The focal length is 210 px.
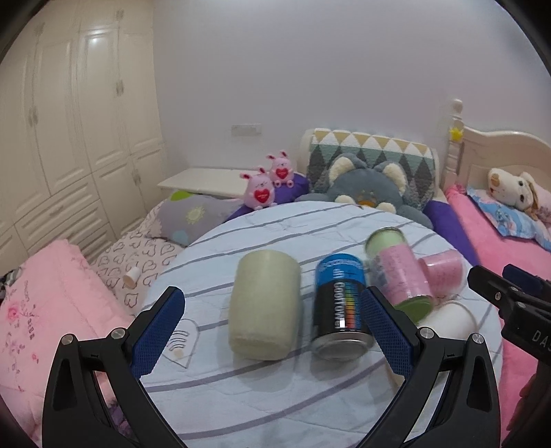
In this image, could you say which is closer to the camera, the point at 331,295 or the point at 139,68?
the point at 331,295

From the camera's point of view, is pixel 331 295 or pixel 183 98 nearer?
pixel 331 295

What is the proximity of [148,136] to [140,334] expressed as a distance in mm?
1962

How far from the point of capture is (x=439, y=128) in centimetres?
76.6

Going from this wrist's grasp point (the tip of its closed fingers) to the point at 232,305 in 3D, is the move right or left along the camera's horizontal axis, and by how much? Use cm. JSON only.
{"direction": "left", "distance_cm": 3.7}

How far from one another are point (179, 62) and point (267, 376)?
74.92 inches

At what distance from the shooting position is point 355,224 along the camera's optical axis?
39.3 cm

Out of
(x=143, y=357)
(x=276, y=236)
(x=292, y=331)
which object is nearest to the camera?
(x=143, y=357)

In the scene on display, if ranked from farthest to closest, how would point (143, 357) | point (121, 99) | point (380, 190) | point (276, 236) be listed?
1. point (121, 99)
2. point (380, 190)
3. point (276, 236)
4. point (143, 357)

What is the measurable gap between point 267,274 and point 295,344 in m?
0.09

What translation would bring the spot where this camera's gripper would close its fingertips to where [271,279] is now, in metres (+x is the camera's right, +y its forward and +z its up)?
(0.000, 0.076, -0.018)

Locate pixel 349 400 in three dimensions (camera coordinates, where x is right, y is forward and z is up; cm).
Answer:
(7.4, 14.0, -16.4)

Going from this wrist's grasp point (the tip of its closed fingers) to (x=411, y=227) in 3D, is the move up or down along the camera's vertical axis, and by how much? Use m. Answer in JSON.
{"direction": "up", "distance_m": 0.032}

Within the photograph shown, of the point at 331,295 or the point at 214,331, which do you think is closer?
the point at 331,295

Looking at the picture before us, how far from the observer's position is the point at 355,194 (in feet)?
2.73

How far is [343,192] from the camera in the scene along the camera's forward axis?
855 millimetres

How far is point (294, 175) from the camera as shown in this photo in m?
1.00

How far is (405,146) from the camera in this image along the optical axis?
844 millimetres

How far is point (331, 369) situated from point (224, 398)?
0.11 metres

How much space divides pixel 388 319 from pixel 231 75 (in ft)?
4.95

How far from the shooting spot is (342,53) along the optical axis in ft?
2.63

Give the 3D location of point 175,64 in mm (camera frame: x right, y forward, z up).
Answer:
(-773, 1214, 1300)

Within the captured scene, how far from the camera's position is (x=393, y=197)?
2.535 feet

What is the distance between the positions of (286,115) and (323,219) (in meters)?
0.98

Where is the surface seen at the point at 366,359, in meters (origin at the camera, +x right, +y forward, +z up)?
(0.101, 0.175, -0.140)

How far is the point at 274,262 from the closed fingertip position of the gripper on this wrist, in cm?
9.0

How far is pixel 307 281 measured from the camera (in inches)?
11.11
